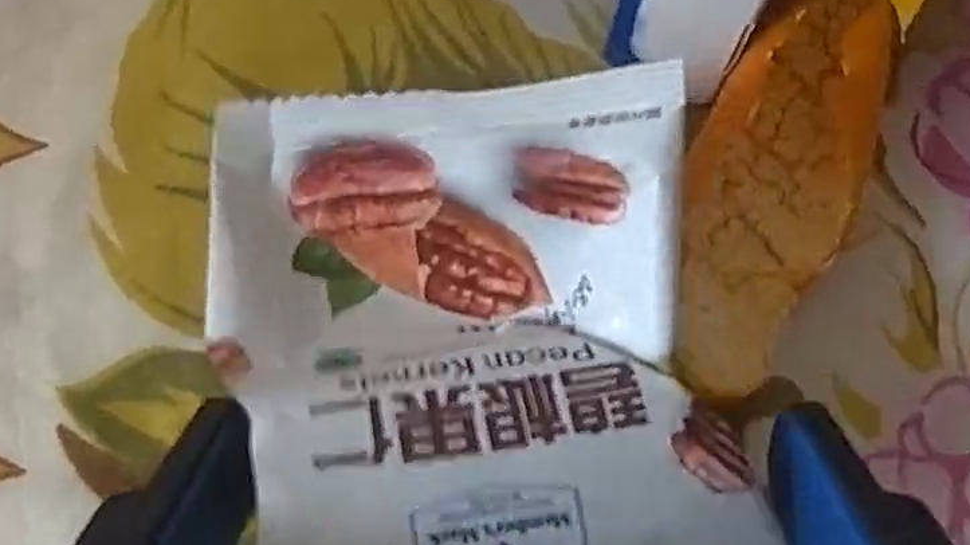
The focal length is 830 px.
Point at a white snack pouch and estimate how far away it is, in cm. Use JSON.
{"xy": [387, 222], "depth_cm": 11.6}
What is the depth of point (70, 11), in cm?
15.0
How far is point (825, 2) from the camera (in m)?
0.14
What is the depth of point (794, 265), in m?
0.13
